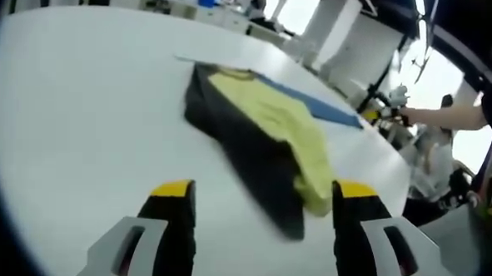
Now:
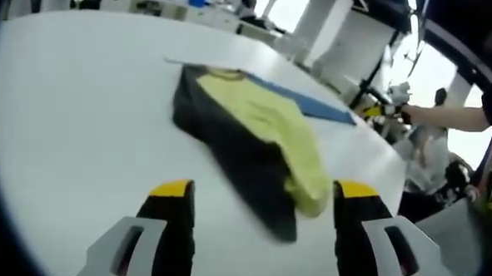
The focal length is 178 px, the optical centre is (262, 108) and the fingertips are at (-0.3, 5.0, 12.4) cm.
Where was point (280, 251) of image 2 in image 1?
[286, 249]
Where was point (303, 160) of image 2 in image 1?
[313, 160]
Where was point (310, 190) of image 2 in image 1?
[319, 190]
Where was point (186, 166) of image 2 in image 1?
[197, 164]
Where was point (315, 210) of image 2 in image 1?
[323, 210]
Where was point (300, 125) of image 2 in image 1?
[310, 126]
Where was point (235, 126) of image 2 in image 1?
[248, 125]
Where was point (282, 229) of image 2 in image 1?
[291, 228]
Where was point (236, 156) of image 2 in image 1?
[248, 154]
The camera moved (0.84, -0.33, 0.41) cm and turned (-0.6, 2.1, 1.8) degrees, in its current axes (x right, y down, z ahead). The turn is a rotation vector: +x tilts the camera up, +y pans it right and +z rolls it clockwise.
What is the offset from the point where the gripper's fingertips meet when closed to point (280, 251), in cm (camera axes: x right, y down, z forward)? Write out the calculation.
Same point in image 1: (286, 249)
Lens distortion: too large to triangulate
Depth by eye ≈ 14.5 cm
Right of the camera ≈ 1.9 cm
Down from the camera ≈ 15.5 cm
Offset = (right, down, depth) − fingertips = (1.9, 15.5, 14.5) − (-0.3, 5.0, 12.4) = (2.2, 10.5, 2.1) cm
Between the fingers? no
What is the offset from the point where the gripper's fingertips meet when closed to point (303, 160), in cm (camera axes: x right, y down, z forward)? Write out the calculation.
Same point in image 1: (313, 160)
Lens distortion: small
With the camera's turn undone = (313, 160) rotated by (0.6, -2.1, -1.8) degrees = (307, 156)
Disparity in x = 307 − 303 = 4 px, too small to triangulate
Depth by eye ≈ 26.5 cm
Right of the camera ≈ 6.4 cm
Down from the camera ≈ 8.1 cm
Offset = (right, down, depth) − fingertips = (6.4, 8.1, 26.5) − (-0.3, 5.0, 12.4) = (6.7, 3.1, 14.1) cm
Between the fingers? no
